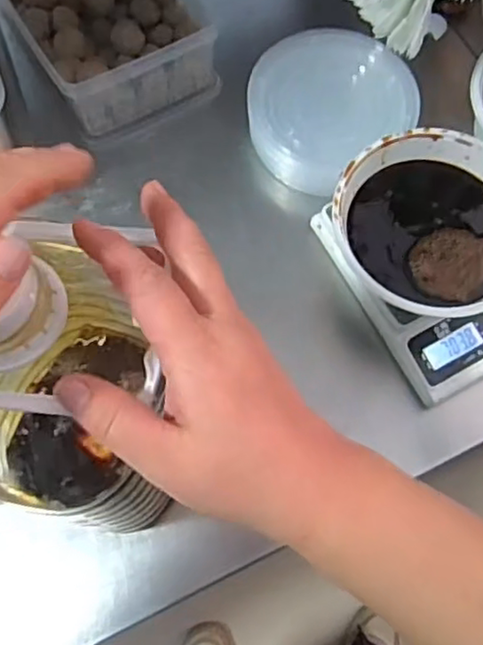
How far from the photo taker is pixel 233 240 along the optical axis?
25.76 inches

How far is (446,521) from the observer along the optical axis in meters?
0.27

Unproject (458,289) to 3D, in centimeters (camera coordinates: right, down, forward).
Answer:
(17.8, -2.8, 51.8)

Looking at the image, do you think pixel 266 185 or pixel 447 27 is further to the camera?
pixel 447 27

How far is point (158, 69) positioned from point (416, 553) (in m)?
0.54

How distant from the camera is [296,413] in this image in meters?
0.27

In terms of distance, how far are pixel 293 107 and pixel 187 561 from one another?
44.0 cm

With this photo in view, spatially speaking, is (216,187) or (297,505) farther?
(216,187)

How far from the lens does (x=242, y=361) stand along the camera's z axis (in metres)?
0.27

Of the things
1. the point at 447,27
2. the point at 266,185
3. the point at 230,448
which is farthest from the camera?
the point at 447,27

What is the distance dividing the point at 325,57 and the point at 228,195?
0.591ft

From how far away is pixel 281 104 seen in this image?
0.65 m

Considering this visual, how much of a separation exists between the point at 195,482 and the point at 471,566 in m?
0.12

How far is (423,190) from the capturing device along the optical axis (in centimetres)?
90.4

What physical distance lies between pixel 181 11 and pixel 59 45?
13.9 centimetres

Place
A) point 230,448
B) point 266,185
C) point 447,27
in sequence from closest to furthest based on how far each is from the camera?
point 230,448, point 266,185, point 447,27

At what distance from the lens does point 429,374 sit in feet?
1.85

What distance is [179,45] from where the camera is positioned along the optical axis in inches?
25.59

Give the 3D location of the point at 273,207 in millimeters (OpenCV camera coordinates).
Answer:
(34, -120, 662)

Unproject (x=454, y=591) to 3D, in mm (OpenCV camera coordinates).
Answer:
(84, 105, 258)

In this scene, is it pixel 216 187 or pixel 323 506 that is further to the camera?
pixel 216 187

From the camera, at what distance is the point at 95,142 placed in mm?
671

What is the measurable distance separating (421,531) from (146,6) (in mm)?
625
